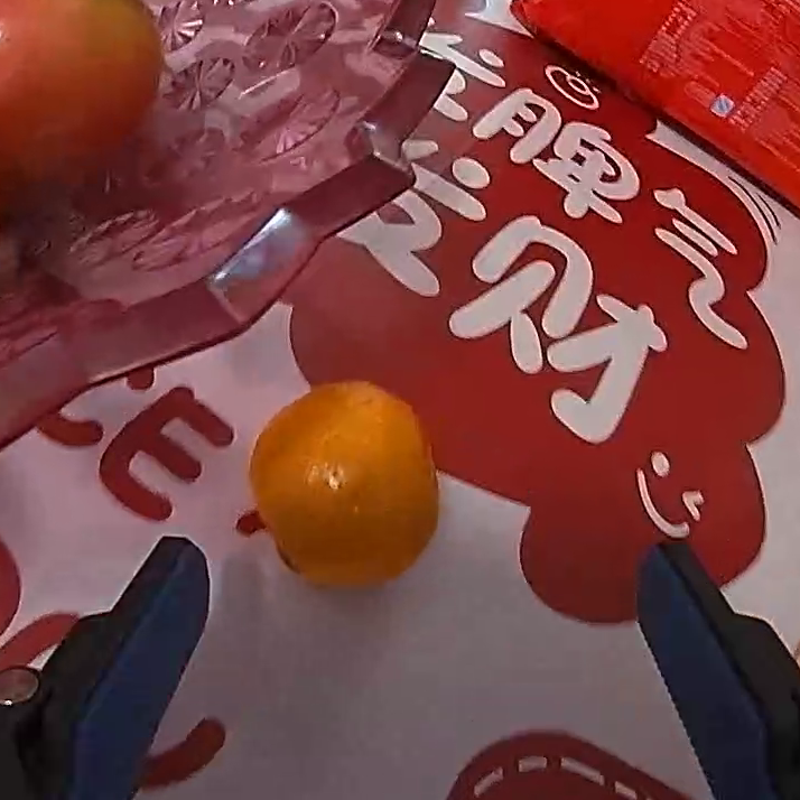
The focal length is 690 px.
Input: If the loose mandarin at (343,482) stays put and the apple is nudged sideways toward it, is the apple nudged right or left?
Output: right
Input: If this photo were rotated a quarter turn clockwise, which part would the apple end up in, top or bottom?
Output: top
